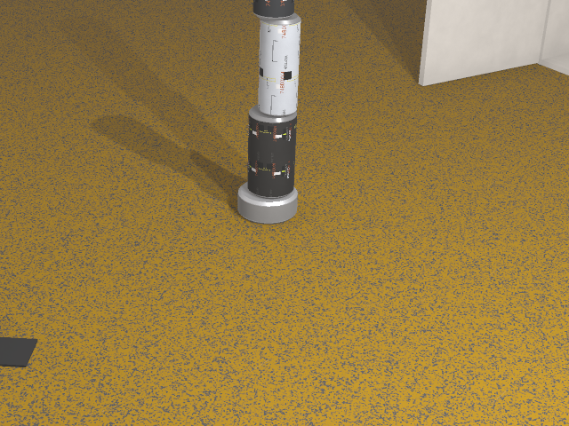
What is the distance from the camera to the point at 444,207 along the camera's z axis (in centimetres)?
146.3

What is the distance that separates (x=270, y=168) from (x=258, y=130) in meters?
0.057

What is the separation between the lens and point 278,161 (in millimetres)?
1361

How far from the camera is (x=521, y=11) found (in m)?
1.948

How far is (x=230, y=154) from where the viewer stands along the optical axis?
1.598m

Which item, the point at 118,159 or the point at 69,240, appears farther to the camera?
the point at 118,159

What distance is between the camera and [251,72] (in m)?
1.938

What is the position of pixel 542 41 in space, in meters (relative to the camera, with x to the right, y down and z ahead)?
(0.523, -0.348, 2.015)

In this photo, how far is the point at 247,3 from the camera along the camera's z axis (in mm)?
2353

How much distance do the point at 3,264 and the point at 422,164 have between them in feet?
2.218

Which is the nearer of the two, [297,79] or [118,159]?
[297,79]

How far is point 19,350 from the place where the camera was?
1.115m

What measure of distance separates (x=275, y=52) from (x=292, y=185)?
20.1 centimetres

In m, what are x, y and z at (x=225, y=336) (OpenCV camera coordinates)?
(-0.069, 0.144, 1.156)

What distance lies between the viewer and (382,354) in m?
1.135

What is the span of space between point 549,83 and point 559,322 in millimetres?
847

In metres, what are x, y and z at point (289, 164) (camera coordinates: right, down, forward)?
(0.007, -0.067, 1.373)

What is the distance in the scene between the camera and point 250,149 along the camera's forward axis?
1371 mm

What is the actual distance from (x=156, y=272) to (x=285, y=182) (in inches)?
9.02

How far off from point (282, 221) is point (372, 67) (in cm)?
68.8
